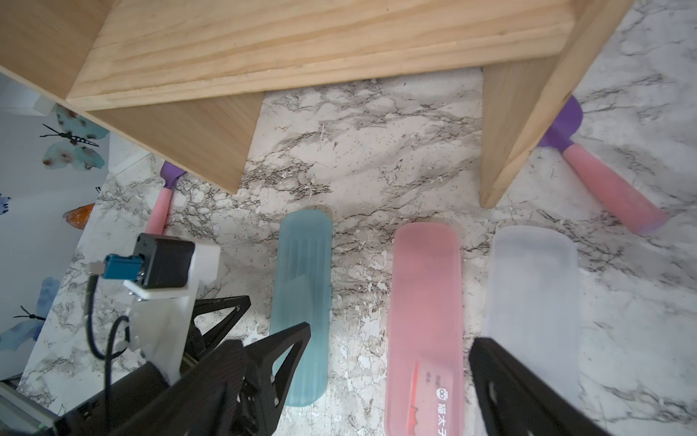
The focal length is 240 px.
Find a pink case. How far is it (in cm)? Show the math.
Pixel: (424, 397)
Endpoints: (387, 328), (462, 330)
Size in pixels = √((462 - 387)² + (330 - 328)²) = 75 px
True size ≈ 7.7 cm
Depth = focal length × true size / size in pixels = 240 × 7.7 / 75 = 24.6 cm
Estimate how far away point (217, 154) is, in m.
0.375
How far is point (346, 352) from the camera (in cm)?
29.3
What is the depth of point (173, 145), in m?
0.311
